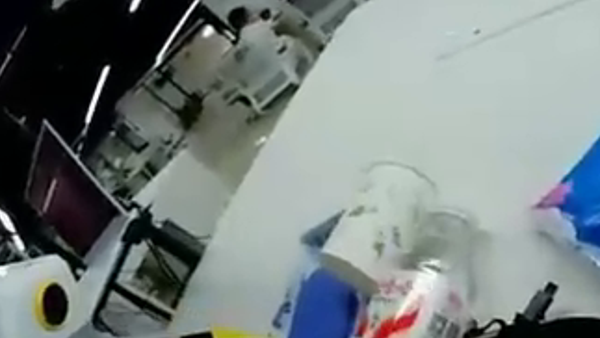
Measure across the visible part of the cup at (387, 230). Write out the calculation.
True size ≈ 5.3 cm
Edges: (346, 208), (413, 244)
Apparent size = √((413 − 346)² + (244 − 208)²) = 76 px
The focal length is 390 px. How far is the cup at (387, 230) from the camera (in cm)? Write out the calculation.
Distance from the camera = focal length × true size ÷ apparent size = 390 × 5.3 ÷ 76 = 27.2 cm
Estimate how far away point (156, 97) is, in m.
4.88
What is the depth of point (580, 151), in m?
0.24
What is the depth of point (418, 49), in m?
0.56
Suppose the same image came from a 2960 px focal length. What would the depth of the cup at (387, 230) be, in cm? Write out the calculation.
Distance from the camera = focal length × true size ÷ apparent size = 2960 × 5.3 ÷ 76 = 206.4 cm
